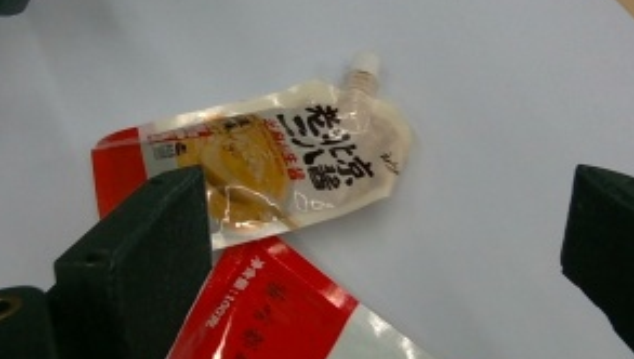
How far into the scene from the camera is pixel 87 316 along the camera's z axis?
0.068m

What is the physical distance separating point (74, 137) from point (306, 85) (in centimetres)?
12.8

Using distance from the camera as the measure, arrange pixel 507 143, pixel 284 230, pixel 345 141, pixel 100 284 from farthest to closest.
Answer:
pixel 507 143 > pixel 345 141 > pixel 284 230 > pixel 100 284

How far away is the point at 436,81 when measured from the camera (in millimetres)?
296

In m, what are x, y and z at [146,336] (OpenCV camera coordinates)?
(-0.026, 0.024, 0.075)

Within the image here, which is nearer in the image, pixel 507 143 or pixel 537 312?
pixel 537 312

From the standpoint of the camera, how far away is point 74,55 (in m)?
0.273

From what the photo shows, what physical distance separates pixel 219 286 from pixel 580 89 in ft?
0.872

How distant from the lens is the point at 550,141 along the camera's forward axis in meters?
0.285

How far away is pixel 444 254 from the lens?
24.6 centimetres

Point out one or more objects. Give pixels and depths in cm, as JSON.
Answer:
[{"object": "spouted sauce pouch", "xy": [258, 165], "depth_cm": 23.1}]

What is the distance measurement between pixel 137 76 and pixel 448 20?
208 mm

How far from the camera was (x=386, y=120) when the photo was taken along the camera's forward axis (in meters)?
0.263

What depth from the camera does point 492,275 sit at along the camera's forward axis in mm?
244

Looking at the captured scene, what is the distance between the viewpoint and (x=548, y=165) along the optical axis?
278 mm

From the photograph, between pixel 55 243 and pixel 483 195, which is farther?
pixel 483 195

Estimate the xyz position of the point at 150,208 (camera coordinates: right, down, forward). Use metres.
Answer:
(-0.028, 0.005, 0.081)

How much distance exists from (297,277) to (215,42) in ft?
0.512
